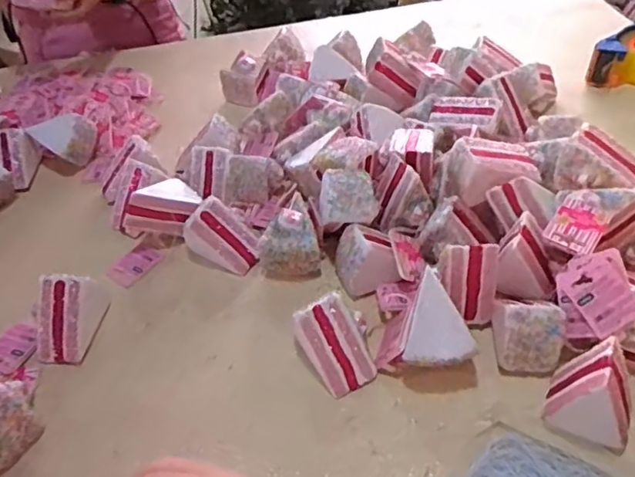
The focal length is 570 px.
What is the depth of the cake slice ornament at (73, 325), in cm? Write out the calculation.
Endpoints: (72, 274), (72, 365)
True size ≈ 9.3 cm
Apparent size = 365 - 274 = 91 px
Distance from the camera = focal length * true size / apparent size = 570 * 9.3 / 91 = 58.3 cm
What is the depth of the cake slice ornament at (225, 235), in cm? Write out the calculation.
Endpoints: (192, 213), (254, 266)
True size ≈ 9.4 cm
Apparent size = sqrt((254 - 192)^2 + (266 - 213)^2) = 82 px
Distance from the camera = focal length * true size / apparent size = 570 * 9.4 / 82 = 65.3 cm
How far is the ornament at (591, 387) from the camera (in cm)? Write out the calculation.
Endpoints: (614, 336), (614, 450)
True size ≈ 9.4 cm
Apparent size = 450 - 336 = 114 px
Distance from the camera = focal length * true size / apparent size = 570 * 9.4 / 114 = 47.0 cm
